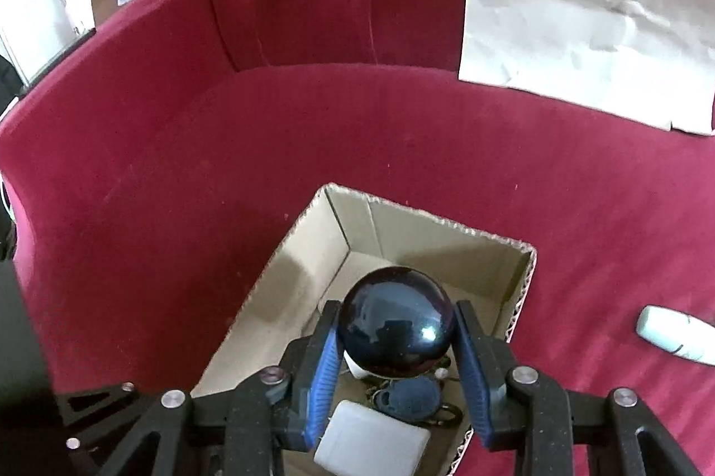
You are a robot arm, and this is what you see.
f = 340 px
Input: Can I get the width of the black ball (cm)? Number only.
Output: 3.6
Input: Which is closer: the box at 348,233, the black ball?
Output: black ball
